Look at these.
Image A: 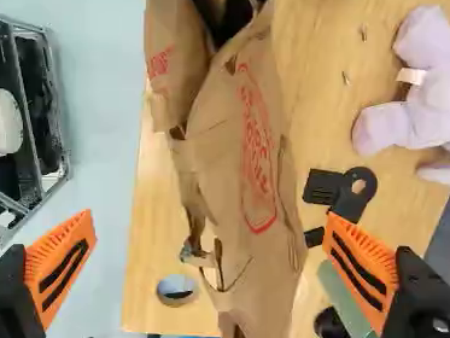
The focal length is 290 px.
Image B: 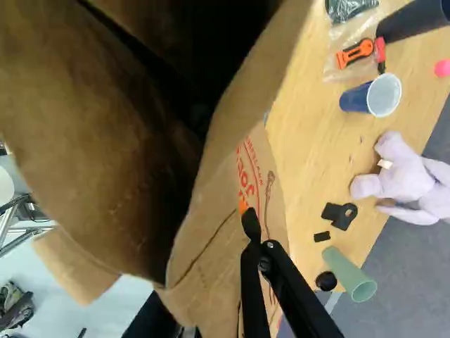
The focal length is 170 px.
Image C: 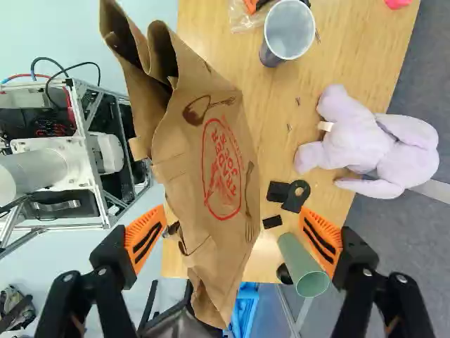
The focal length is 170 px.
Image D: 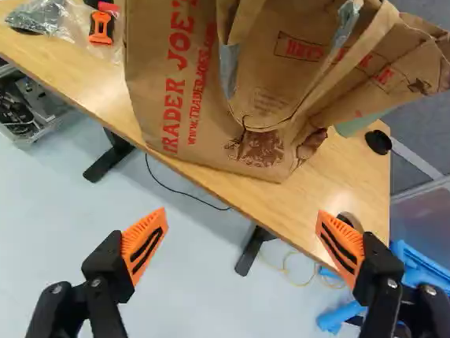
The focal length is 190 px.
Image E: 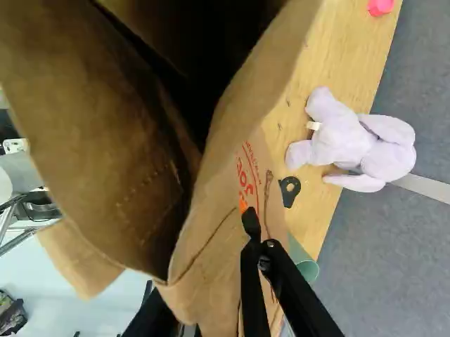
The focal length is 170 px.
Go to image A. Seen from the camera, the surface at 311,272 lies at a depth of 603 millimeters.
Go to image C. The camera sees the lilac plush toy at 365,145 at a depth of 369 millimeters.
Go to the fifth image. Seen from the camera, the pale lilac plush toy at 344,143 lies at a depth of 403 millimeters.
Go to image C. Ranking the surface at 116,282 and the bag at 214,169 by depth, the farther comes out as the bag at 214,169.
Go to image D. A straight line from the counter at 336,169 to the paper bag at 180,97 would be 420 millimeters long.
